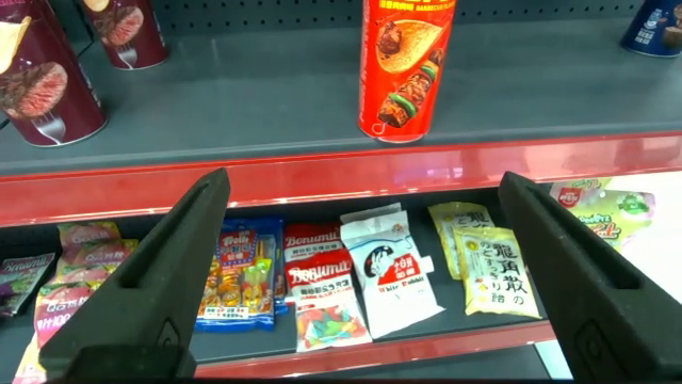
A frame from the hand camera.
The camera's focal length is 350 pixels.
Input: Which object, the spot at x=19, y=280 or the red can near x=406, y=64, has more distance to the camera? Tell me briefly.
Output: I think the spot at x=19, y=280.
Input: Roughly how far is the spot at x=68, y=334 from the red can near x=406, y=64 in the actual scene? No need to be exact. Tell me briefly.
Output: I get 24 cm.
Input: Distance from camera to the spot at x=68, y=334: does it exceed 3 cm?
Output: Yes
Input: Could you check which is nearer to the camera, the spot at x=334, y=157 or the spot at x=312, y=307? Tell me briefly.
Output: The spot at x=334, y=157 is nearer.
